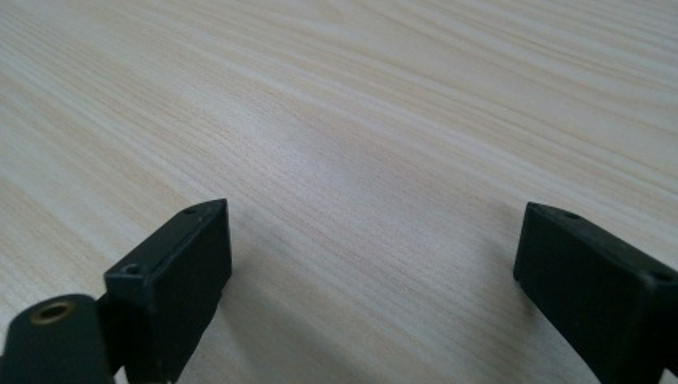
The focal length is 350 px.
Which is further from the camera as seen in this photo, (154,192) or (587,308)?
(154,192)

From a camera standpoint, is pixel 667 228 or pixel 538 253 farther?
pixel 667 228

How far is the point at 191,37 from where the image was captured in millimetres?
152

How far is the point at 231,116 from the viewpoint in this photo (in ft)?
0.43

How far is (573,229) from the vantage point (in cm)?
7.2

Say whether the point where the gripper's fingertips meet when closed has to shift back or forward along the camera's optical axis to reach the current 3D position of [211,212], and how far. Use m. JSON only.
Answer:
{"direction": "back", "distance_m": 0.037}

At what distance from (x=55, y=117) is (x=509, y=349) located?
0.571 feet

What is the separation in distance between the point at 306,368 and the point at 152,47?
0.469ft

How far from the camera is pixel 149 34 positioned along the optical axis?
0.15m

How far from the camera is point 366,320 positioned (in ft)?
0.32

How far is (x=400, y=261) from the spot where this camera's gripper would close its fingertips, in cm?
1.9

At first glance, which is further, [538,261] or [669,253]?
[669,253]

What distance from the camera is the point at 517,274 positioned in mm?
102

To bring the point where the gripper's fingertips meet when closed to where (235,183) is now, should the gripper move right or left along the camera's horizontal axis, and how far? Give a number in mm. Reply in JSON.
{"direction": "left", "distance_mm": 44}

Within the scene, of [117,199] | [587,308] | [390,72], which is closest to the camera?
[587,308]

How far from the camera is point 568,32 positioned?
0.15 meters

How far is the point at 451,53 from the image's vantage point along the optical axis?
14.8 cm

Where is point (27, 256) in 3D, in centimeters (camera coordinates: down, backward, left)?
(2.0, -10.5, 9.4)

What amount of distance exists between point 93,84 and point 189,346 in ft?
0.41

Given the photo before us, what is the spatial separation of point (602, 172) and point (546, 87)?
0.133ft

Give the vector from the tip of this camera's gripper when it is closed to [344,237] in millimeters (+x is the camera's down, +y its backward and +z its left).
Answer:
(8, 3, 7)

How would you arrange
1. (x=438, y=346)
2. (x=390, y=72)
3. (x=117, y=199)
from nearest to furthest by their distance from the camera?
(x=438, y=346)
(x=117, y=199)
(x=390, y=72)

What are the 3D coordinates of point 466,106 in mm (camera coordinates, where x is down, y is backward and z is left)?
(-33, -134, -49)

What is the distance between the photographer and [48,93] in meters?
0.14

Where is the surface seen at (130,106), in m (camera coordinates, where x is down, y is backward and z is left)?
(-0.033, -0.134, 0.081)

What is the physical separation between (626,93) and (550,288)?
0.355 ft
